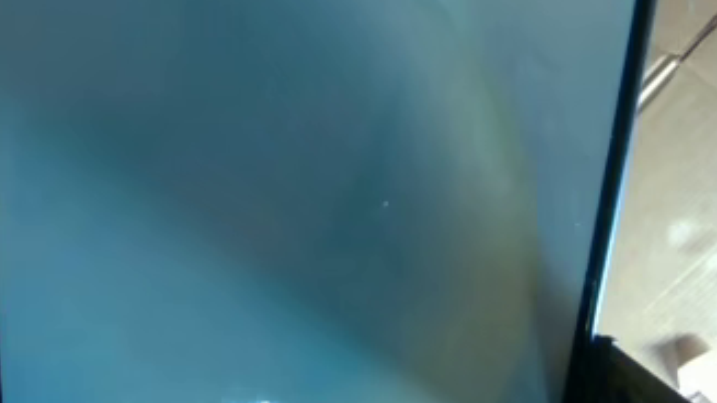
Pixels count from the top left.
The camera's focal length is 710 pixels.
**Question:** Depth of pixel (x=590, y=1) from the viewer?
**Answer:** 3.0 inches

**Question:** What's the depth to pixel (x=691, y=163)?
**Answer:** 36.5 inches

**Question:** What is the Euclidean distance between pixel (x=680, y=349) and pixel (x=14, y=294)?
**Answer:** 40.7 inches

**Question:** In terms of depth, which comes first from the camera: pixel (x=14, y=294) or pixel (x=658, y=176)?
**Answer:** pixel (x=14, y=294)

